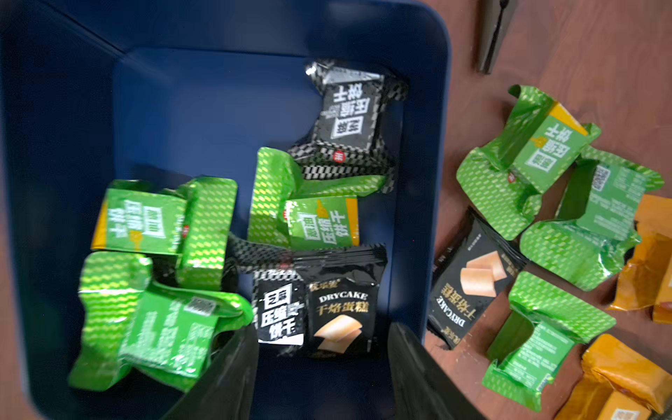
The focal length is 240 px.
In the gripper's own frame, what's the up/down move from the current aim to the checkered black packet at (x=341, y=149)? Answer: 5.5cm up
Would the gripper still be short of the black cookie packet at (x=477, y=267) after advancing 7.9cm in the direction it points? Answer: no
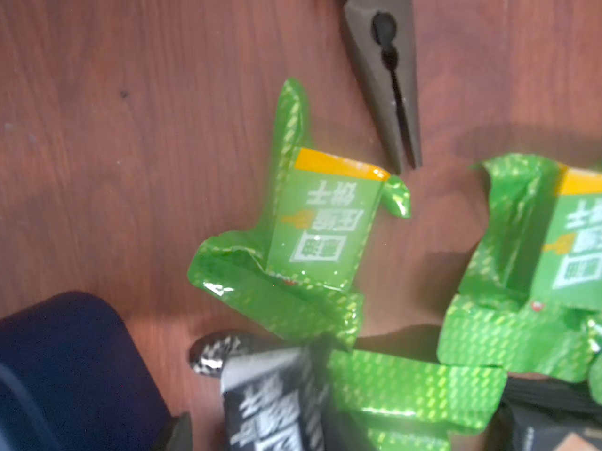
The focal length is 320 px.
In the gripper's own frame, what's the up/down move from the current aim to the green packet at (x=528, y=316)? Answer: 1.5cm up
Would the gripper still be short of the green packet at (x=528, y=316) after advancing 1.3cm in the direction it points? Answer: yes
